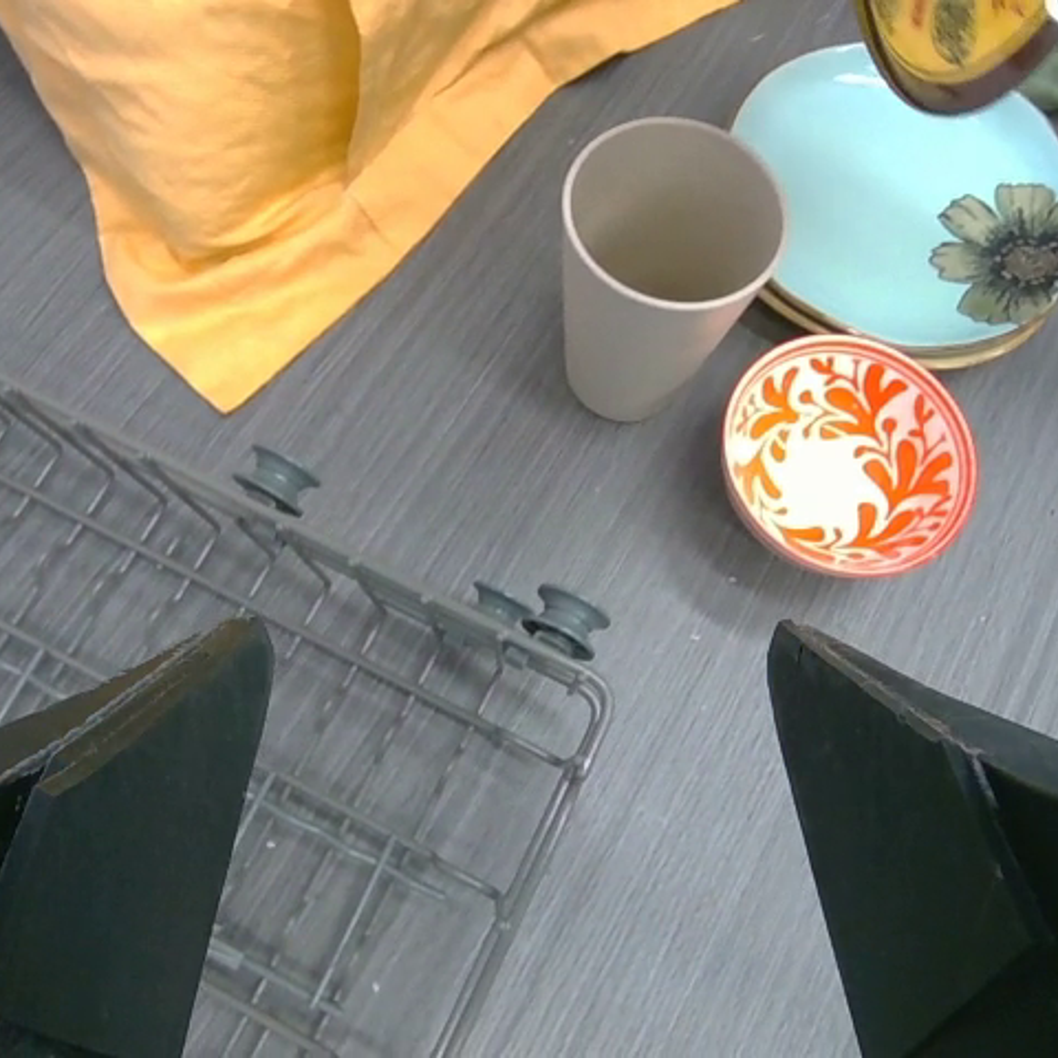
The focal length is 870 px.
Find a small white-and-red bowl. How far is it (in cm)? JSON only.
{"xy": [847, 446], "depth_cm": 42.2}
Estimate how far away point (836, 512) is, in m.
0.41
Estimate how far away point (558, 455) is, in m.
0.43
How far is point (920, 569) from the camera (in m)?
0.42
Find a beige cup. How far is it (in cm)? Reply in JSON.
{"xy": [675, 221], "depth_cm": 38.0}
